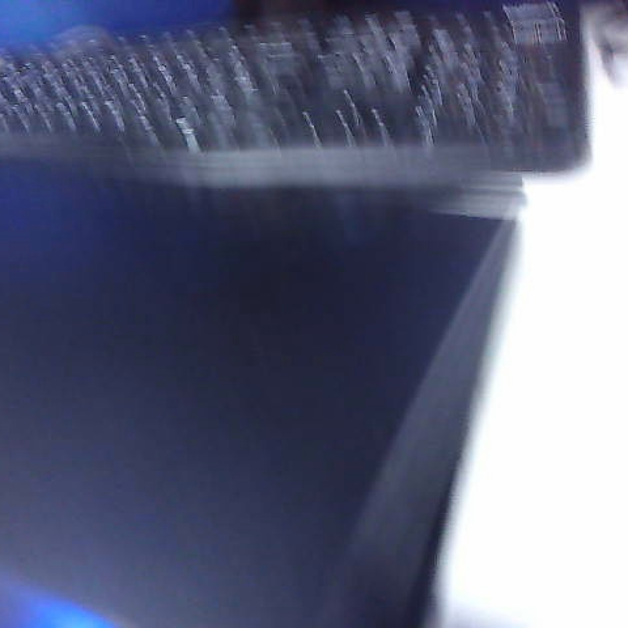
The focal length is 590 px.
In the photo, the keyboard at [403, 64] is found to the right of the gripper.
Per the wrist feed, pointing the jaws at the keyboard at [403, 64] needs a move up.
